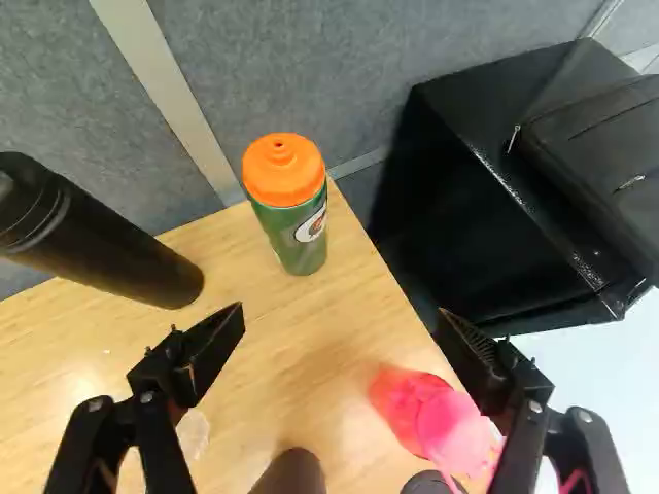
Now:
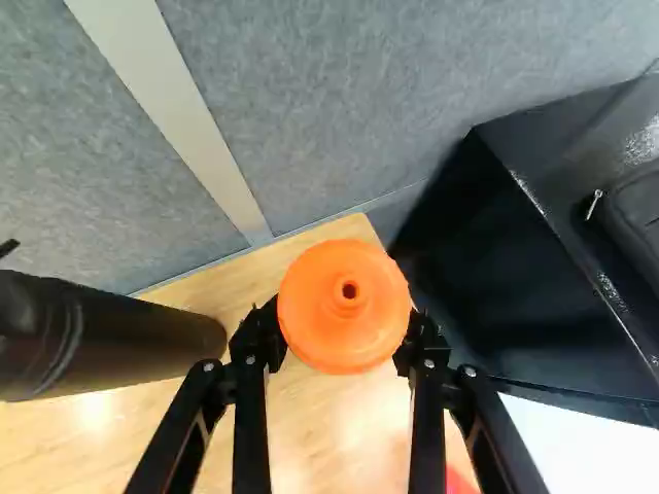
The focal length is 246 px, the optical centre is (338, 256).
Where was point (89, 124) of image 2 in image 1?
[79, 65]
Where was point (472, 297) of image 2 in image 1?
[436, 253]
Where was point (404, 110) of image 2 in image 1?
[346, 68]
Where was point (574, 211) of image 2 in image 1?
[500, 147]
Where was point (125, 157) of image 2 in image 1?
[107, 99]
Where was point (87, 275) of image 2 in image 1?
hidden
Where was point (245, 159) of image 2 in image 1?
[209, 107]
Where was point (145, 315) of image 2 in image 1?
[123, 221]
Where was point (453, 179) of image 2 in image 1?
[406, 140]
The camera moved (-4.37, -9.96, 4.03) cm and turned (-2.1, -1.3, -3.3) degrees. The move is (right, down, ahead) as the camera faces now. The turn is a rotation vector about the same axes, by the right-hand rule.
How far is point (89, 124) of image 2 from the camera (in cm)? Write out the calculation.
Match in image 1: (79, 65)
Lens distortion: too large to triangulate
Estimated depth: about 16.5 cm
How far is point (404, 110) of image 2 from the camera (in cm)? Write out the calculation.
Match in image 1: (346, 68)
Lens distortion: small
With the camera's turn undone = (346, 68) rotated by (2.1, 1.3, 3.3) degrees = (363, 54)
Parallax in y = 54 - 110 = -56 px
Pixels from centre = 54 - 256 = -202 px
Depth = (focal length * move down - pixels from centre * move ahead) / parallax = (246 * (-9.96) - (-202) * 4.03) / (-56) = (-2450.16 - (-814.06)) / (-56) = -1636.1 / (-56) = 29.2 cm
